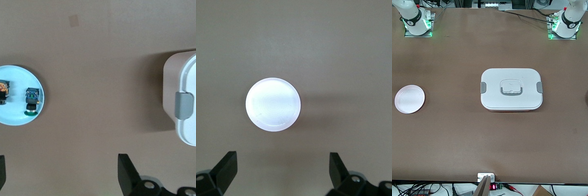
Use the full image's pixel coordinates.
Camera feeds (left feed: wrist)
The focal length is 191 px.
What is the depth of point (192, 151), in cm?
64.1
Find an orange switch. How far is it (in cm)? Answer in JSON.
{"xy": [1, 92], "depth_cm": 52.7}
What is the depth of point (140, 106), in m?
0.588
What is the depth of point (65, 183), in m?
0.662
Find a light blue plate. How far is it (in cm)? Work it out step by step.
Location: (14, 114)
Opposite edges: (12, 65), (12, 125)
Apparent span = 125 - 65 = 60 px
True span ≈ 18.2 cm
Distance from the camera = focal length · true span / apparent span = 191 · 18.2 / 60 = 57.9 cm
